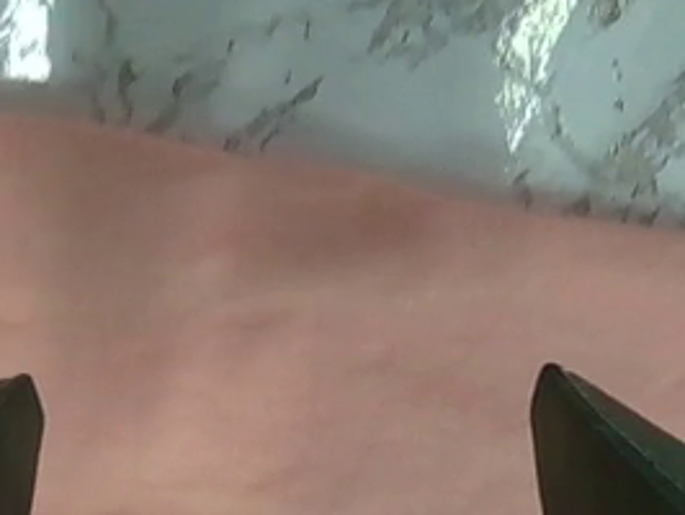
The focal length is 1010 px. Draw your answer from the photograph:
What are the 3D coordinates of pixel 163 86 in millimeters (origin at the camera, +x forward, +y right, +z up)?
(159, -28, 27)

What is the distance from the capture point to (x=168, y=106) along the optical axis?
160 millimetres

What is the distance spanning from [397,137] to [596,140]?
3.2 cm

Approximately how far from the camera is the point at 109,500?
19.5 centimetres

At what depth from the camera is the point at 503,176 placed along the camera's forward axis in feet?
0.554

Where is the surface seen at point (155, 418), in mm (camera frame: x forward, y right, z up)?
(187, -35, -30)

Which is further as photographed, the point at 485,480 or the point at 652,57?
the point at 485,480

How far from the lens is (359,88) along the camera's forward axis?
0.527 feet

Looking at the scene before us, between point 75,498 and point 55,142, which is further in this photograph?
point 75,498

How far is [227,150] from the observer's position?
0.538 ft

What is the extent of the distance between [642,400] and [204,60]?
102mm

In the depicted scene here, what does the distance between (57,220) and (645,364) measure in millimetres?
108

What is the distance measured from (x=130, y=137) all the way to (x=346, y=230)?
3.9 cm

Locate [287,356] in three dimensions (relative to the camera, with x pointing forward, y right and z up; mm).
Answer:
(182, -10, -18)

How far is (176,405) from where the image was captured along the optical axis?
0.186 metres

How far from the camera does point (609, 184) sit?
171mm

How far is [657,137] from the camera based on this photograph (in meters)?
0.167

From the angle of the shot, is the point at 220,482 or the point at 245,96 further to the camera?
the point at 220,482

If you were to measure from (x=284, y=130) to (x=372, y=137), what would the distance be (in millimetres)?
14

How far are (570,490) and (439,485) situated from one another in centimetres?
6.9

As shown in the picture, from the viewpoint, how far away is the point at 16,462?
13.4 cm
